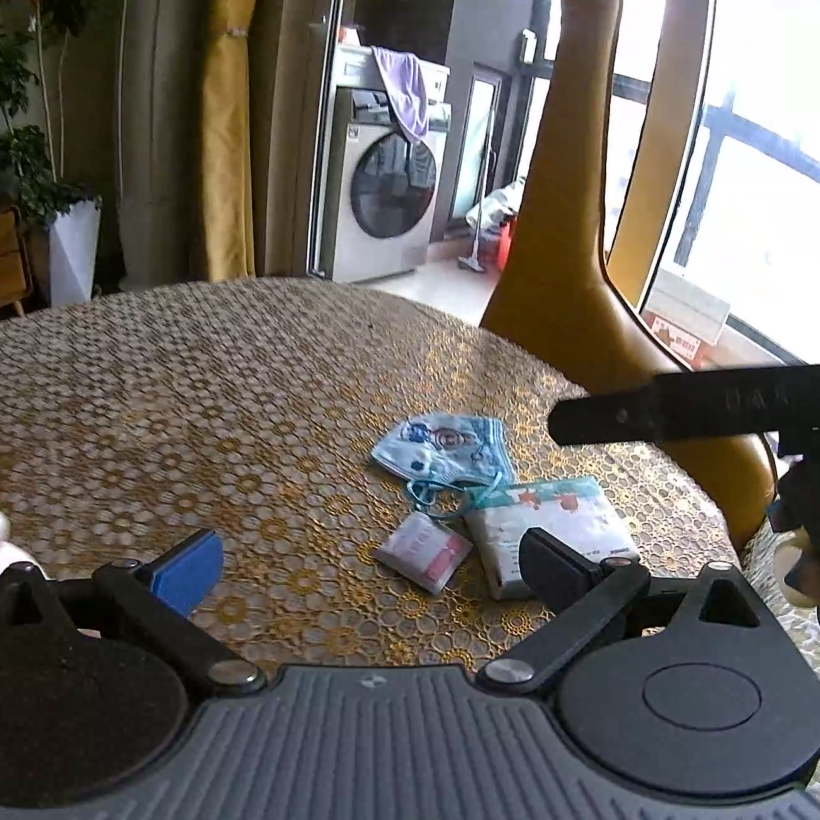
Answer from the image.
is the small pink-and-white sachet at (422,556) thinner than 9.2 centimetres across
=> yes
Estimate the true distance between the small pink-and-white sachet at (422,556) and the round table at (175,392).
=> Estimated: 26.7 centimetres.
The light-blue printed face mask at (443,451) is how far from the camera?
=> Close to 37.8 centimetres.
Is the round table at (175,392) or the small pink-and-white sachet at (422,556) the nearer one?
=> The nearer one is the small pink-and-white sachet.
